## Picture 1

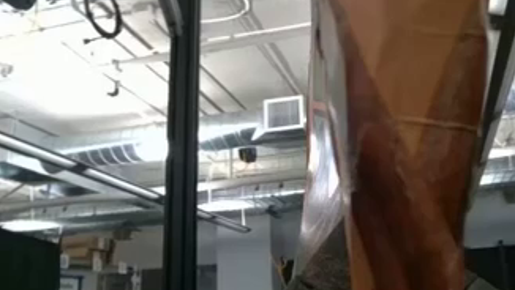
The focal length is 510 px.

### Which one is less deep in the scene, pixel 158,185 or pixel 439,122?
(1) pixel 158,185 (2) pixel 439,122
2

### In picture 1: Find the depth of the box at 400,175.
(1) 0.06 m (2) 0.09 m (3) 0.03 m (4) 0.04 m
1

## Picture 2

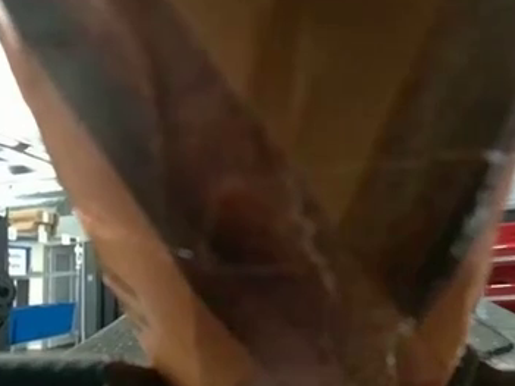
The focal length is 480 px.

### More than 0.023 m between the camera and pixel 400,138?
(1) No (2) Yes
2

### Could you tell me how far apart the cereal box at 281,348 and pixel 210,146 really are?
0.03 m

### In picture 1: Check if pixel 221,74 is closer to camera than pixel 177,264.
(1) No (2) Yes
1

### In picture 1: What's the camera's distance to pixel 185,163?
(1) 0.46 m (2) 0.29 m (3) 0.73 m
3

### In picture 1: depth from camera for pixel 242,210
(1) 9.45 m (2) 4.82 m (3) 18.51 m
2

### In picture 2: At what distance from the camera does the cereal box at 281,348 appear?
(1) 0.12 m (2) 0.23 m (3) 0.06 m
3

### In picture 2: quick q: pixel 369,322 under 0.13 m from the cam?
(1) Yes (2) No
1

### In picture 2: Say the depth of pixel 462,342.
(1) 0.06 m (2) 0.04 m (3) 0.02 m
1

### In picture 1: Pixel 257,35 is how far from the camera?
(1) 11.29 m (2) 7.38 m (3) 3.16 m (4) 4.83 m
3

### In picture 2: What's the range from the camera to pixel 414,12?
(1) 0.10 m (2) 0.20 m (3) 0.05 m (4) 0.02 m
3

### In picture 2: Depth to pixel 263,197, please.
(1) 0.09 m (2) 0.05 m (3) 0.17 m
2

